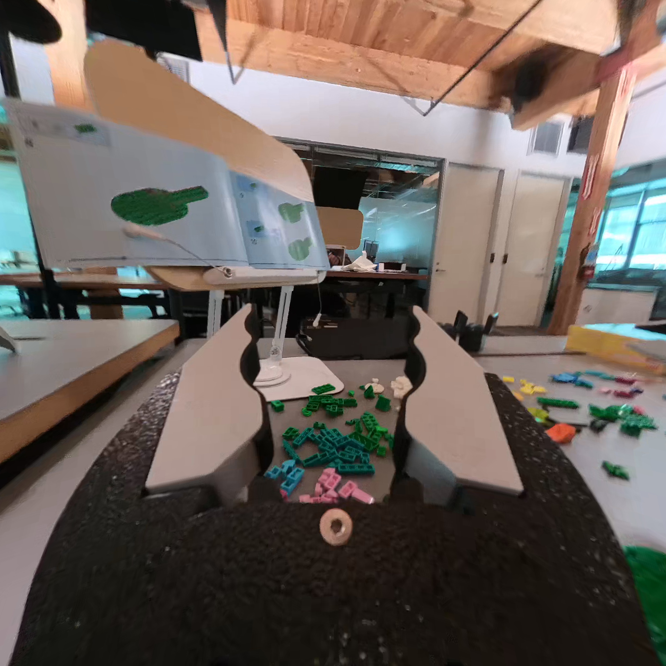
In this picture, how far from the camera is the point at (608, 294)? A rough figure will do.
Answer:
370 centimeters
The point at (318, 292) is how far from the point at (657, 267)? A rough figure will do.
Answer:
528 centimeters
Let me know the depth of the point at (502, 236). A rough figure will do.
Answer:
435 centimeters
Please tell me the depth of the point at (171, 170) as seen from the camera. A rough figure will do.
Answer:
28 centimeters
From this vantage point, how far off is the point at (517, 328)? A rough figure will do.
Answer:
463 centimeters
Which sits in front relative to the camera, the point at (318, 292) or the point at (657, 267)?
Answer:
the point at (318, 292)
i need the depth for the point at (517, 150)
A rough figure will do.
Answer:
408 centimeters
